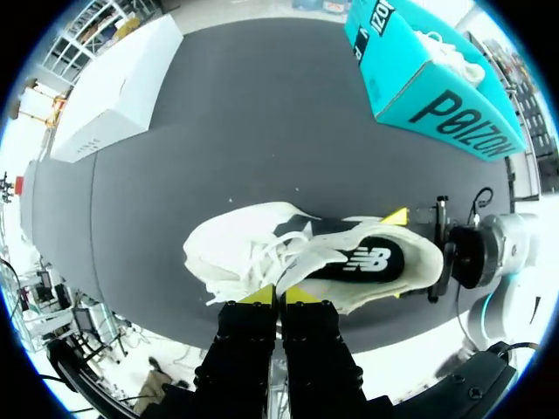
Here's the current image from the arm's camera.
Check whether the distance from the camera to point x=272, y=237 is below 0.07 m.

no

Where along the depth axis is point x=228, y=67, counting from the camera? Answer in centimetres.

24.2 cm

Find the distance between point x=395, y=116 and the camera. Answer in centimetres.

20.7 cm

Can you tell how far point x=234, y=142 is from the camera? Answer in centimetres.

24.2 cm

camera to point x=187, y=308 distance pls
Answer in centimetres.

24.6 cm

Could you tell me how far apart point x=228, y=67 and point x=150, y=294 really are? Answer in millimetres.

429 mm

